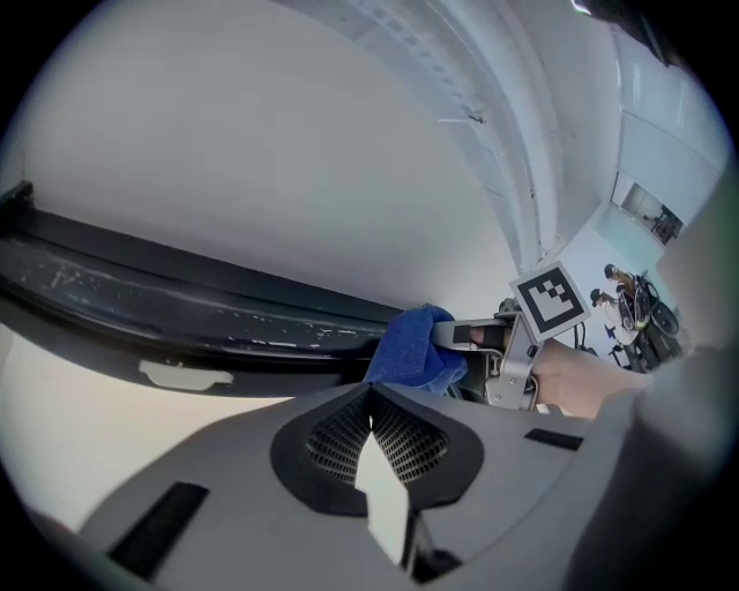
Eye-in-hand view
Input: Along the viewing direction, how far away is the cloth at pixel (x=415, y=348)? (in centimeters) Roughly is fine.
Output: 16 centimeters
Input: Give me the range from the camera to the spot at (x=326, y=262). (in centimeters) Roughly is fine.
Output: 26 centimeters
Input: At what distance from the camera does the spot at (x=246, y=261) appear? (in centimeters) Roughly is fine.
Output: 22 centimeters
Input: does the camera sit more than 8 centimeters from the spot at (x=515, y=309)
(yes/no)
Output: yes
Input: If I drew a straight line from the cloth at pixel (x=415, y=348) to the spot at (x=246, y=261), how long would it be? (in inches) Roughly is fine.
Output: 10 inches
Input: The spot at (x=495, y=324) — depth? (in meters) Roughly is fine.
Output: 0.15 meters
